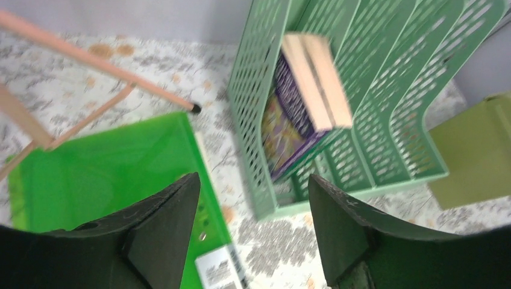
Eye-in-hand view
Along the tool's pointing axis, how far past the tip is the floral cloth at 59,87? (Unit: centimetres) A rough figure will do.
26 cm
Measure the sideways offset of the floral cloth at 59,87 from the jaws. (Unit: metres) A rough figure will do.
left 0.32 m
